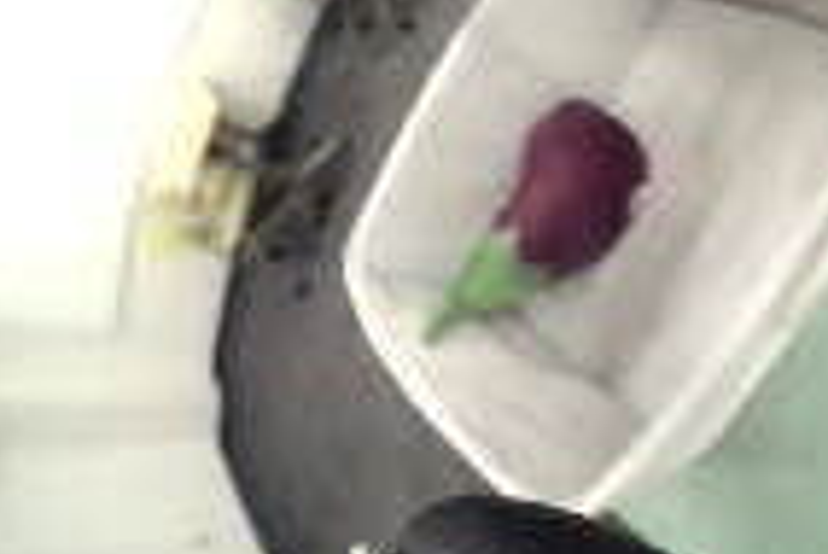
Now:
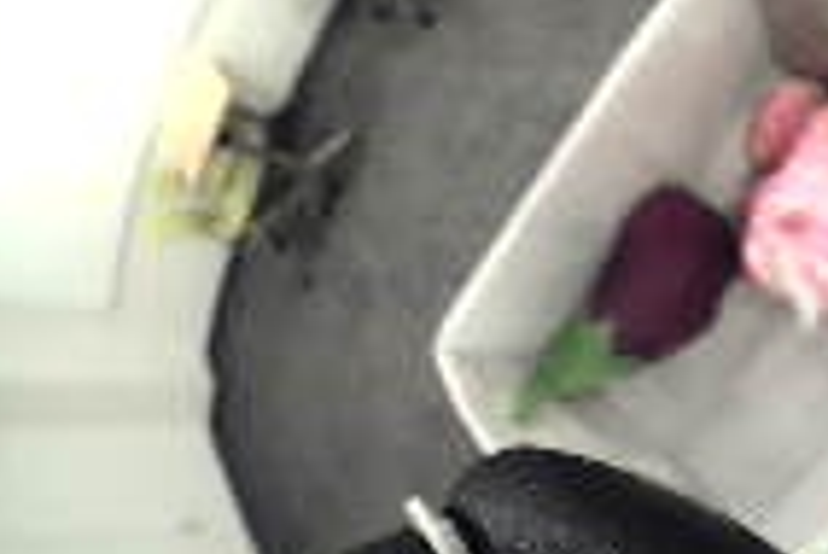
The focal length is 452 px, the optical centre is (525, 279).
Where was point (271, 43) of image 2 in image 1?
[258, 60]
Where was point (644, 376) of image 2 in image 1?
[560, 290]
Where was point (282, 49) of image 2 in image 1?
[270, 65]
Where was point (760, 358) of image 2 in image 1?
[681, 267]
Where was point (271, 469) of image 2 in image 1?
[277, 479]
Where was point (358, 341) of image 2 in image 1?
[354, 343]
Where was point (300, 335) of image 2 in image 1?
[298, 342]
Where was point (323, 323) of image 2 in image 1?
[320, 329]
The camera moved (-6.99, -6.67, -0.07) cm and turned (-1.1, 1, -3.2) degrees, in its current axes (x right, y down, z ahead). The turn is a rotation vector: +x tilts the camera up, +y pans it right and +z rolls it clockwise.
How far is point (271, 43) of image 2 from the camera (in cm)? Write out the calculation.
Same point in image 1: (258, 60)
Lens distortion: too large to triangulate
Depth ≈ 210.9 cm
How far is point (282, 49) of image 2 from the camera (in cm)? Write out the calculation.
Same point in image 1: (270, 65)
Lens distortion: too large to triangulate
Depth ≈ 216.9 cm
